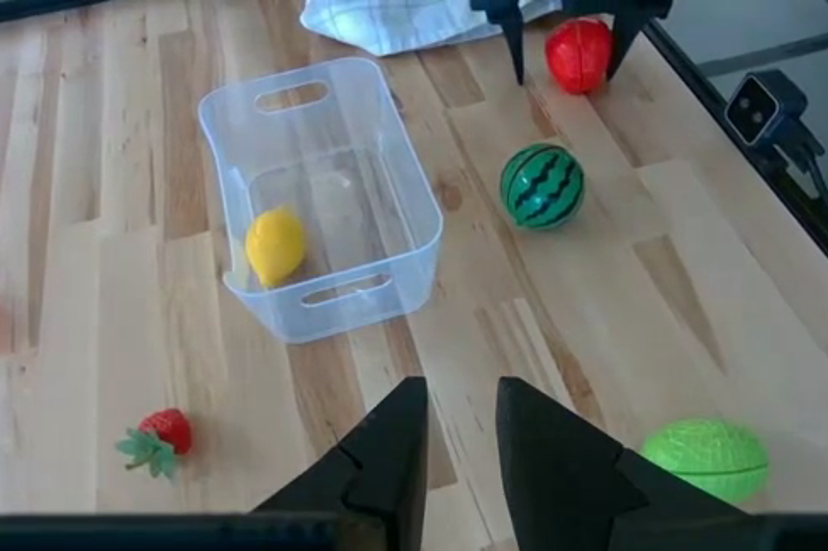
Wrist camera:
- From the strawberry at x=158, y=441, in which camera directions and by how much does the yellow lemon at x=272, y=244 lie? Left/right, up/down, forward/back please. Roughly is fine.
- 0.05 metres to the right, 0.13 metres up, 0.06 metres forward
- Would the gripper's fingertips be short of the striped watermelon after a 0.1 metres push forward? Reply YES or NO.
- YES
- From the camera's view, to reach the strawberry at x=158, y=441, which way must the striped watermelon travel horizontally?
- Left
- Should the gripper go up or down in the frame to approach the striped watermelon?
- Up
